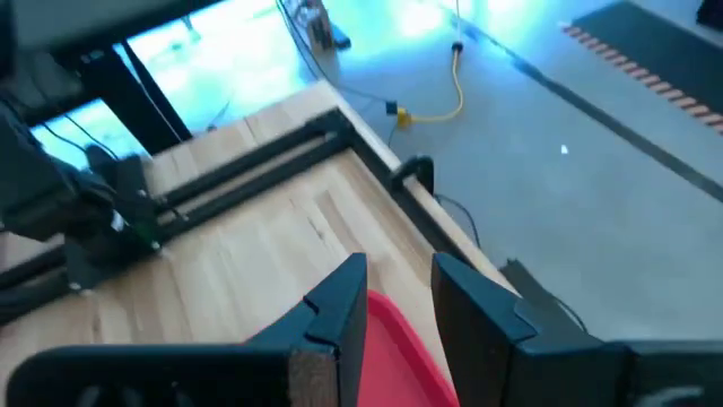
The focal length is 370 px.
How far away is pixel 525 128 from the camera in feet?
5.624

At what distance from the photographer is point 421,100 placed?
1920 mm

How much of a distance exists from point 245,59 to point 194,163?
194.2 centimetres

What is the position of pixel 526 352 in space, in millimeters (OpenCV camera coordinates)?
(25, 23, 57)

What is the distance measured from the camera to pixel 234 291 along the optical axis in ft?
1.525

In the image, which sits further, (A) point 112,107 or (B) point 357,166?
(A) point 112,107

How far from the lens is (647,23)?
205.4 centimetres

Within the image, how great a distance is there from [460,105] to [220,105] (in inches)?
51.20

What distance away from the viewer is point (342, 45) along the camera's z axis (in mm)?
2285

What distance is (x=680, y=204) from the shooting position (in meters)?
1.386

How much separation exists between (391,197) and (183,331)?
0.313 meters

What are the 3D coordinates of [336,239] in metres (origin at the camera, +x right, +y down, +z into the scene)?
(-0.043, 0.047, 0.492)

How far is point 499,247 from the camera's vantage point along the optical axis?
1379 millimetres

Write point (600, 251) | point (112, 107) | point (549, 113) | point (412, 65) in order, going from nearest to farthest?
point (112, 107), point (600, 251), point (549, 113), point (412, 65)

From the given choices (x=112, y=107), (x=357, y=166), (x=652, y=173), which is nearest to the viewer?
(x=357, y=166)

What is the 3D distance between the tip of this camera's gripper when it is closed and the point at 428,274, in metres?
0.352

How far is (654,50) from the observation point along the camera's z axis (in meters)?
1.913

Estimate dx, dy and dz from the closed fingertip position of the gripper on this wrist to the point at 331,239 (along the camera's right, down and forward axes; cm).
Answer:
(-5.9, 2.9, 38.4)

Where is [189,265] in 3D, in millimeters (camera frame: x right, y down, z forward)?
(-241, 83, 494)

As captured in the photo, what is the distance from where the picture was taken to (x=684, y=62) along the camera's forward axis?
6.021 ft

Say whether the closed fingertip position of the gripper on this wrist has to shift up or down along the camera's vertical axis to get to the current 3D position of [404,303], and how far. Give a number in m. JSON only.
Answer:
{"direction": "down", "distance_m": 0.098}

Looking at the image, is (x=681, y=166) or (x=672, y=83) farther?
(x=672, y=83)

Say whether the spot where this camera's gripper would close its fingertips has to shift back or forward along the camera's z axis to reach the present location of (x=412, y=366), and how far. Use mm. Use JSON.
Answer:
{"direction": "forward", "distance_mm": 275}

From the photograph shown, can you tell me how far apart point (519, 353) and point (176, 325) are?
482 mm

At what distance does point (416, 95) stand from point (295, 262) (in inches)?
64.77

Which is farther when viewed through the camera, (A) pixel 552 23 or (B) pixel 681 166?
(A) pixel 552 23

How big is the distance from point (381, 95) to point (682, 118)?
1.392 metres
